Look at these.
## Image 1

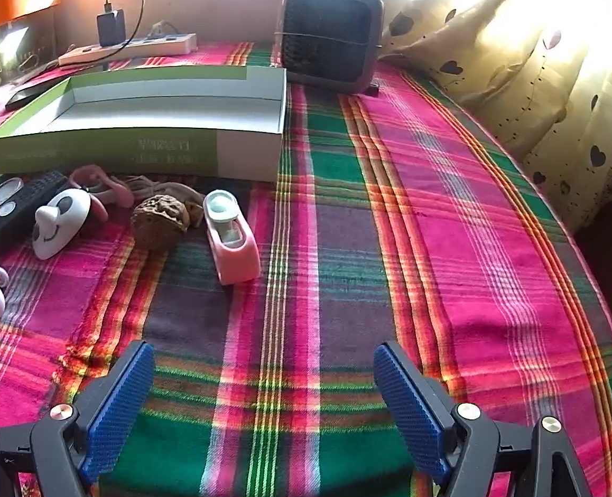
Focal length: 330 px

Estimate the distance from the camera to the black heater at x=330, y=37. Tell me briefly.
That's 299 millimeters.
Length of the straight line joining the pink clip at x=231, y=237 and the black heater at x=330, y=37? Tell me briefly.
roughly 279 millimeters
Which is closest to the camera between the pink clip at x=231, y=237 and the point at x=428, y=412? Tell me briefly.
That would be the point at x=428, y=412.
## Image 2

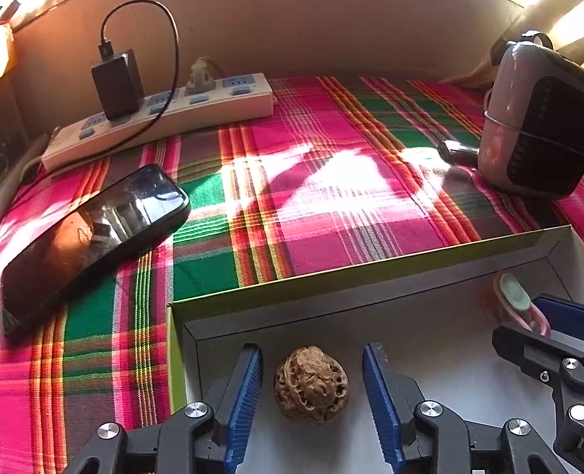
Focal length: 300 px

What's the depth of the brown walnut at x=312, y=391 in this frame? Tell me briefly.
About 95 millimeters from the camera.
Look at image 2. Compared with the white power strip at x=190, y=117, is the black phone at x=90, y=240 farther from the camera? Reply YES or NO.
NO
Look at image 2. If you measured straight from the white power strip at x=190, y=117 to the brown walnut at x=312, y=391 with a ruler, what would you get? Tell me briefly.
It's about 260 millimeters.
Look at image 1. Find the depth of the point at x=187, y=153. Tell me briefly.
182 millimeters, roughly.
